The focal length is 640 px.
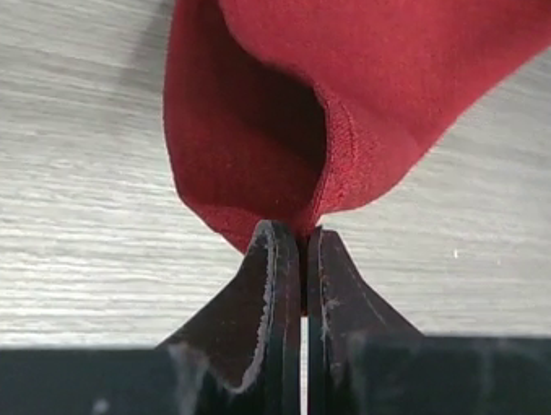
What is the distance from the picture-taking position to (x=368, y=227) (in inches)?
11.87

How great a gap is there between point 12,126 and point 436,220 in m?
0.202

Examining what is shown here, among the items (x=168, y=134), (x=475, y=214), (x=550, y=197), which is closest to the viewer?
(x=168, y=134)

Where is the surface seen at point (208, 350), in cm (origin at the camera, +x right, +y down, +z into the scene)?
(-0.8, 1.7, 7.7)

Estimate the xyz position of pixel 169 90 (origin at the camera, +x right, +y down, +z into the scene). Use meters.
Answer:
(-0.038, -0.043, 0.234)

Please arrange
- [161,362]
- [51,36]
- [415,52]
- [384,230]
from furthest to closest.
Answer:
1. [384,230]
2. [415,52]
3. [51,36]
4. [161,362]

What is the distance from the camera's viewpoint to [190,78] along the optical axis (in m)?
0.236

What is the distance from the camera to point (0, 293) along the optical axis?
0.764 ft

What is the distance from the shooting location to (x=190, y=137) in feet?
0.771

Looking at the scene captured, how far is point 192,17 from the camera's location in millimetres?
232

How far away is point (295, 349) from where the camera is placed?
0.087 metres

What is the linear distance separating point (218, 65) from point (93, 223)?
7.5 centimetres

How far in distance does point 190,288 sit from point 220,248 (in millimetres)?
20

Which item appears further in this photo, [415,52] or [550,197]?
[550,197]

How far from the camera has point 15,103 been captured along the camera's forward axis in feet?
0.711

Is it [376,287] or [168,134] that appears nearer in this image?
[168,134]

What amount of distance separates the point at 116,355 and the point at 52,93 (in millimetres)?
204

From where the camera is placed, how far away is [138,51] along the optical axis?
23.0 cm

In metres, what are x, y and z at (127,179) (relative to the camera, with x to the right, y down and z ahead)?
(-0.055, -0.011, 0.242)

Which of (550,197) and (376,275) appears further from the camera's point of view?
(550,197)

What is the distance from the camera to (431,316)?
33.8cm

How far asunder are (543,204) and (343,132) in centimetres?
24.0

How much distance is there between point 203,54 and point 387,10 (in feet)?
0.286
